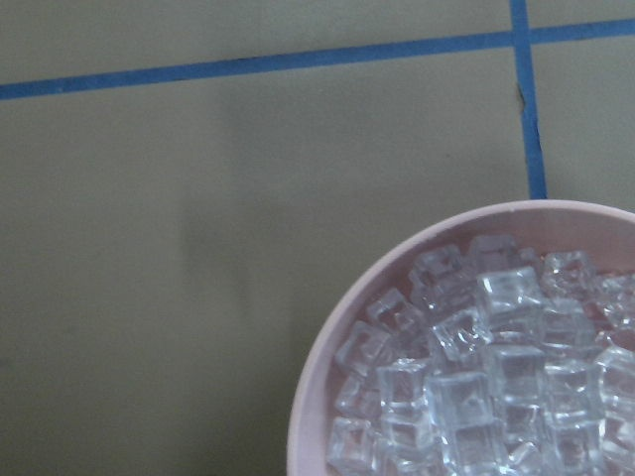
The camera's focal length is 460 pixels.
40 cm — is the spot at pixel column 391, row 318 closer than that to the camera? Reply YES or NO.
YES

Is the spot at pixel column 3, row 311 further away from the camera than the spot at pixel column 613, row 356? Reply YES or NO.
YES

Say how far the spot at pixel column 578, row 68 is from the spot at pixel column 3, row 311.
About 38.7 cm

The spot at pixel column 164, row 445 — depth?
About 27.8 cm

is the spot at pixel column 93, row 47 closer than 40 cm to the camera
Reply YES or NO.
YES

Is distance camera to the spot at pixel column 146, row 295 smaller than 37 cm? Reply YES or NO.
YES

